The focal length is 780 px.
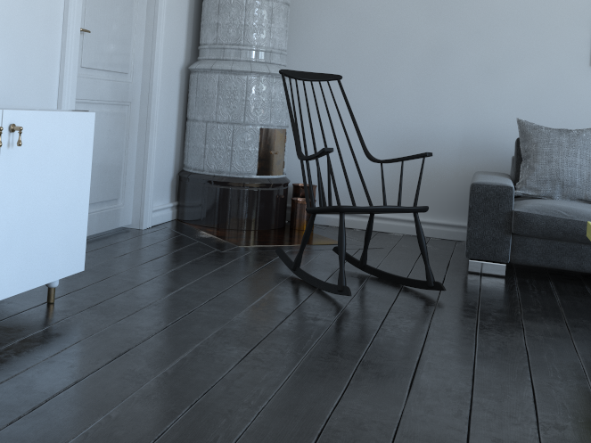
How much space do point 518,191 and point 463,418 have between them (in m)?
2.63

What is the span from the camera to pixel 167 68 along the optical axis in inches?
194

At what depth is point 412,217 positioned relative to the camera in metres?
5.48

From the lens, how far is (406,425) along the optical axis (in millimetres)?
2150

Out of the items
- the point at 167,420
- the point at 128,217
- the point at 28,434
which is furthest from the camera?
the point at 128,217

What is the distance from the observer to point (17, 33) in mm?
3301

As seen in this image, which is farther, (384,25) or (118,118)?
(384,25)

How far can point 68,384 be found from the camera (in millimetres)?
2199

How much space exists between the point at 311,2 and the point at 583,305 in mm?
2830

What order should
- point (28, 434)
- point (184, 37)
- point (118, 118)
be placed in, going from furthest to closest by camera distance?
point (184, 37) → point (118, 118) → point (28, 434)

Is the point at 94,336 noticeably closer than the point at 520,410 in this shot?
No

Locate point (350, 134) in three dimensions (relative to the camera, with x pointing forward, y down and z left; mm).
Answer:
(5512, -613, -387)

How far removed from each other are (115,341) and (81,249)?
1.75 feet

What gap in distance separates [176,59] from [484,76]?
2.06 meters

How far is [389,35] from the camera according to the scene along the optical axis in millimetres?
5365

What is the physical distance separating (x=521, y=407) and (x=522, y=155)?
2631 millimetres

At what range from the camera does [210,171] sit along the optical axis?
508cm

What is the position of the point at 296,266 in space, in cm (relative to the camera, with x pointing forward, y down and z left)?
(384, 21, 0)

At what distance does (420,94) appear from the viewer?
536 cm

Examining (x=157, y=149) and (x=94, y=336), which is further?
(x=157, y=149)

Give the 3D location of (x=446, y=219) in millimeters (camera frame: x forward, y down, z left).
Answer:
(5430, -22, -1012)

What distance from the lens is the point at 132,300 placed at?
3.13m

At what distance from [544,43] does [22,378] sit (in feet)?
13.4
